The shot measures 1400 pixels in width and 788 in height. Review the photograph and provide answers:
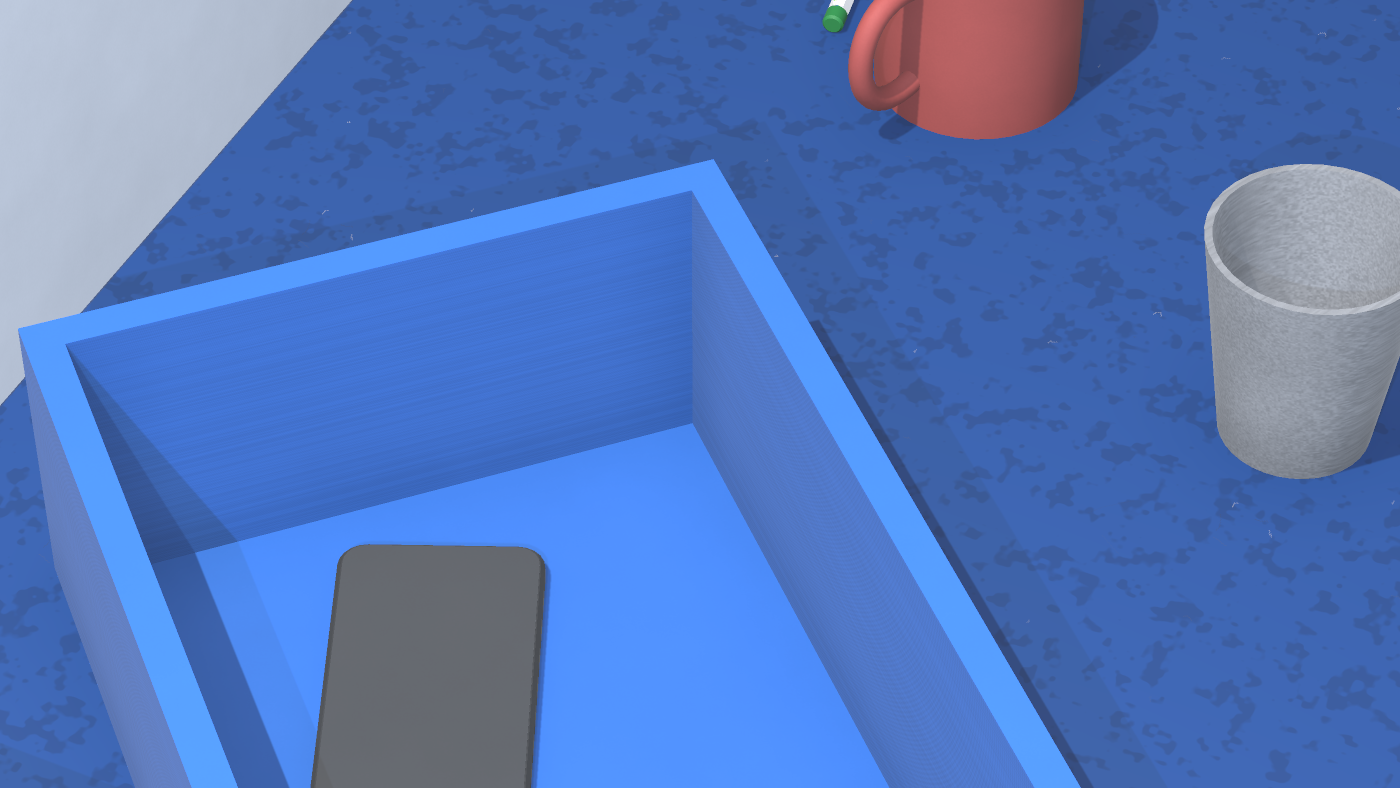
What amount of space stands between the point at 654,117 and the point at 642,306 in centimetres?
20.5

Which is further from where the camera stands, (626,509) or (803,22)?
(803,22)

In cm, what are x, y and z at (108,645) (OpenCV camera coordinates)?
(-20.3, 8.6, 142.7)

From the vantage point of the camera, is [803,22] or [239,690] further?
[803,22]

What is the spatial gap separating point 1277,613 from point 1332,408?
0.08m

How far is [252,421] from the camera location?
150.5cm

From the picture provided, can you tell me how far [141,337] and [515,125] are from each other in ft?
0.99

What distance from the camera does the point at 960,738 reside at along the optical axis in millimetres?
1361

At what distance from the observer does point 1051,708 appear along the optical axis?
4.874 feet

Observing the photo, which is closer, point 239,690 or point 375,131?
point 239,690

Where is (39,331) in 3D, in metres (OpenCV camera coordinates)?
(-0.231, -0.022, 1.453)

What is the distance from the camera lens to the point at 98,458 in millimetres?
1407

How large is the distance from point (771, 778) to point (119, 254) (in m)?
0.50

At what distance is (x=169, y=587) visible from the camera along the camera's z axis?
152.5 cm

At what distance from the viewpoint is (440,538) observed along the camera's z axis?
60.77 inches

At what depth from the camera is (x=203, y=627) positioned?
151.1cm

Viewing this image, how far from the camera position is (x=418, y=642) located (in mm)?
1494
